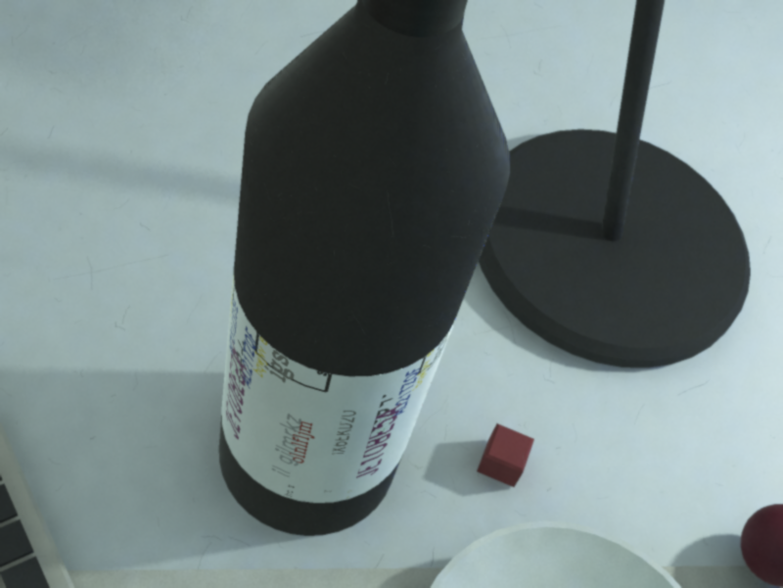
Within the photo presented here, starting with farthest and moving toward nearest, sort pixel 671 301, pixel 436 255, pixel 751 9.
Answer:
pixel 751 9
pixel 671 301
pixel 436 255

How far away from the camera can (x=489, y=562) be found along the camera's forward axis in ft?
1.734

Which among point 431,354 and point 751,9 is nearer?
point 431,354

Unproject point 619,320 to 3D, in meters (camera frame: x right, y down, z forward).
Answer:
(0.123, 0.015, 0.619)

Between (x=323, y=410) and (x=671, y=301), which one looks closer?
(x=323, y=410)

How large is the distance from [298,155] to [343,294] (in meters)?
0.051

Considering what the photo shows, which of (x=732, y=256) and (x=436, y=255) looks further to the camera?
(x=732, y=256)

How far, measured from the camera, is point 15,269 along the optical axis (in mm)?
597

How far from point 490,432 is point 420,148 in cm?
28.0

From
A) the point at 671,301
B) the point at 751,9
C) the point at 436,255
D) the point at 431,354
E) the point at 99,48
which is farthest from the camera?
the point at 751,9

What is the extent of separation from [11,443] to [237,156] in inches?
8.35

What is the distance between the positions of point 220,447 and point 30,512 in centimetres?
8.9

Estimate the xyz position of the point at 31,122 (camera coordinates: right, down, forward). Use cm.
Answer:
(-20.5, -9.7, 65.1)

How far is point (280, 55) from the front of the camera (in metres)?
0.711

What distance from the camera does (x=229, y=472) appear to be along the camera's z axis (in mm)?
535

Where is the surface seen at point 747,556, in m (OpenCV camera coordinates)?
(0.171, 0.126, 0.551)

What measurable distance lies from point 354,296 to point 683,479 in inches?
11.43

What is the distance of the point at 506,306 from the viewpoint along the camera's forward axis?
62.6 cm

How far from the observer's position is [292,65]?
35.9cm

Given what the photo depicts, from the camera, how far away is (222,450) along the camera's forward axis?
0.537 metres

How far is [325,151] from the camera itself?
1.116 ft

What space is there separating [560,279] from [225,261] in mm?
183

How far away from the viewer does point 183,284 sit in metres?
0.608
